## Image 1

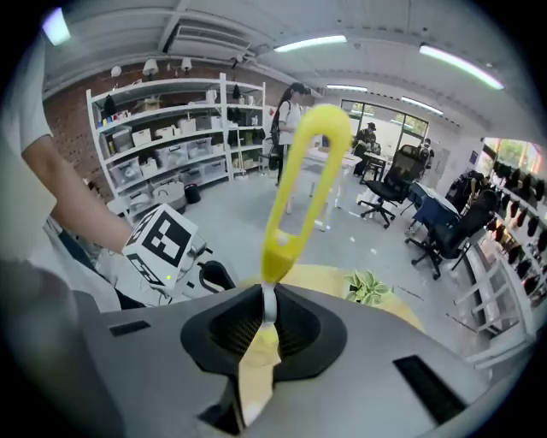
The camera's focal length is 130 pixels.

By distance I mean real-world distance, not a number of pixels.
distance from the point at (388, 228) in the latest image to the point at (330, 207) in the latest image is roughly 1.1 m
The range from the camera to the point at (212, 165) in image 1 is 2.0 m.
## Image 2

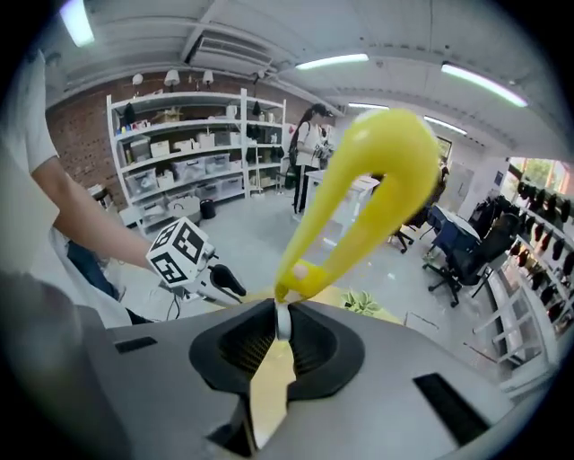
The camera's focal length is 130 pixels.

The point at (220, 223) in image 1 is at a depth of 1.6 m.
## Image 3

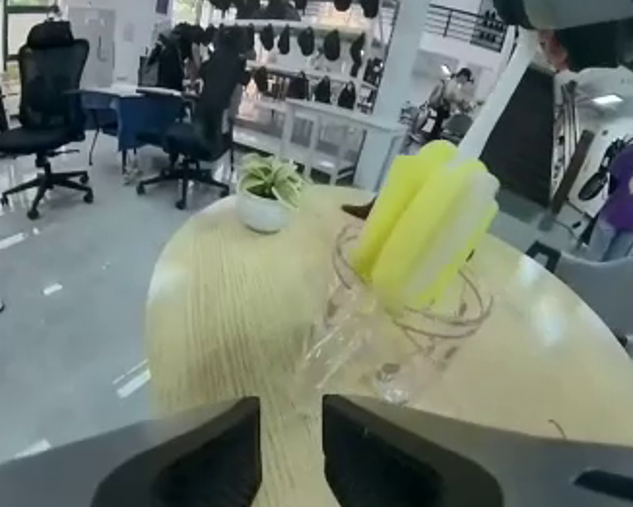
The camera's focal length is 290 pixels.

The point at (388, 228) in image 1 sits 1.5 m from the camera.
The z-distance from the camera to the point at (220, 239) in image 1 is 1.4 m.
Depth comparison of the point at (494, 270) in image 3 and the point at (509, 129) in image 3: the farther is the point at (509, 129) in image 3.
